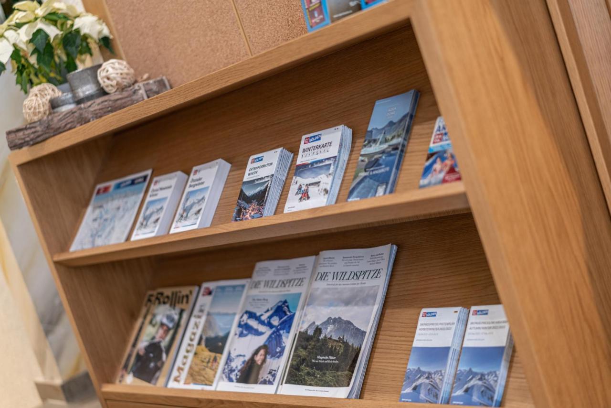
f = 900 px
(1) How far does the camera sit from the decorative wooden log? Roughly is fine. Spell it out.
Solution: Two hundred twenty-five centimetres
(2) the point at <55, 136> further from lens than the point at <5, 188>
Solution: No
(3) What's the distance from my viewpoint to the woven wicker ball at pixel <39, 102>? Roughly is fine. Spell it out.
Solution: Two hundred thirty-four centimetres
(4) What's the depth of the point at <135, 335> in this frame? Roughly is fine. Spell it out.
Solution: Two hundred fifty-six centimetres
(5) Depth reading at the point at <125, 284>? Roughly is fine. Spell it out.
Solution: Two hundred sixty centimetres
(6) Calculate the distance from the woven wicker ball at pixel <39, 102> to the decorative wooden log at pixel <83, 113>. Roughly is fine. Spell it out.
Solution: Sixteen centimetres
(7) How far are the point at <125, 284> and the point at <5, 188> from each other? Roughly is fine. Spell it out.
Solution: Fifty-five centimetres
